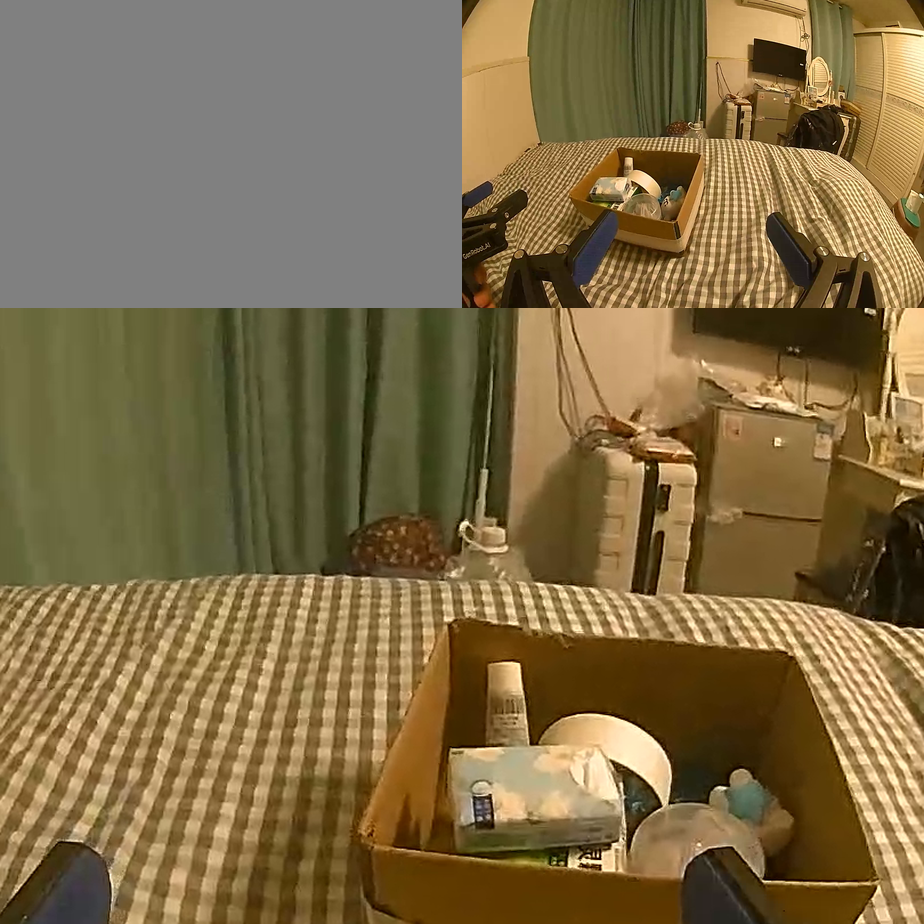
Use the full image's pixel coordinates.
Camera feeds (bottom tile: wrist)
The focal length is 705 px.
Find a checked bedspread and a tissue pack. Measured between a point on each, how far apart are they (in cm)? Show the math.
Checked bedspread: pixel (193, 784), depth ≈ 44.5 cm
Tissue pack: pixel (535, 797), depth ≈ 28.9 cm
Difference across the image ≈ 19.3 cm
Depth difference = 44.5 - 28.9 = 15.6 cm
Distance = sqrt(difference across the image^2 + depth difference^2) = sqrt(19.3^2 + 15.6^2) = 24.8 cm
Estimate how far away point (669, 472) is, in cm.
171.9
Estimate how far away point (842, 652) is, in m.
0.555
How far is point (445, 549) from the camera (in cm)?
227.5
